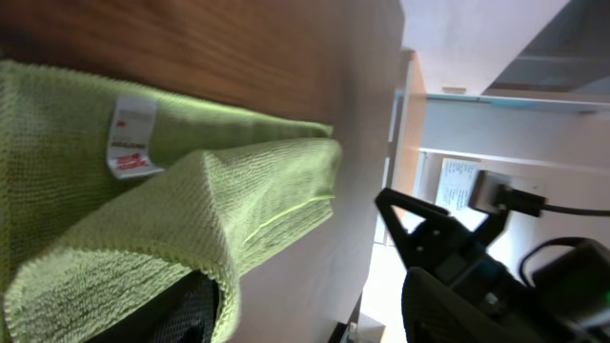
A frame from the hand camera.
Express the location of the white label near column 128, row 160 relative to the camera as a 3D vector in millimeters, with the axes being x right, y down, z forward. -> (-83, -5, 142)
